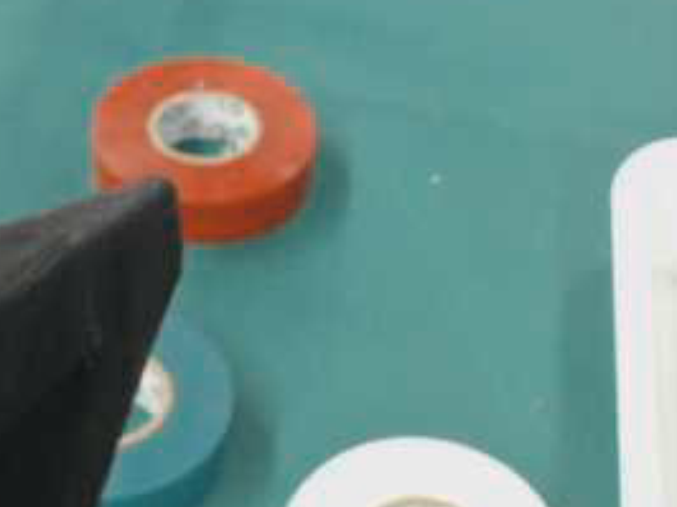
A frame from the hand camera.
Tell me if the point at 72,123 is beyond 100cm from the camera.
No

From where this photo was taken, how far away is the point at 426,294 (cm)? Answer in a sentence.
The z-distance from the camera to the point at 426,294 is 51.6cm.

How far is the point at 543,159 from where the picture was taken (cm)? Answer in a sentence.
The photo places the point at 543,159 at a depth of 56.5cm.

